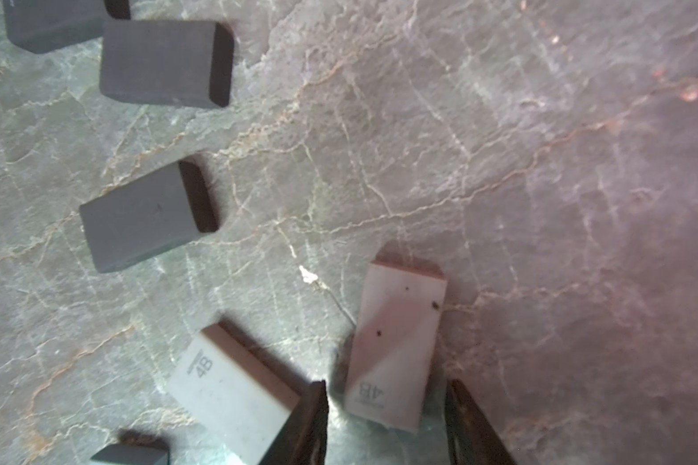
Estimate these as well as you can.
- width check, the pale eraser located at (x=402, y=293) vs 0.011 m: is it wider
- Yep.
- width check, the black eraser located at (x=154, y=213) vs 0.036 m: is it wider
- Nope.
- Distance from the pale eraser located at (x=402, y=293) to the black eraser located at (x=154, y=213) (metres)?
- My estimate is 0.089 m.
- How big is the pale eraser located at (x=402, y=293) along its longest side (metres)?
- close to 0.046 m
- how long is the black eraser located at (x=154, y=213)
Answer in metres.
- around 0.046 m
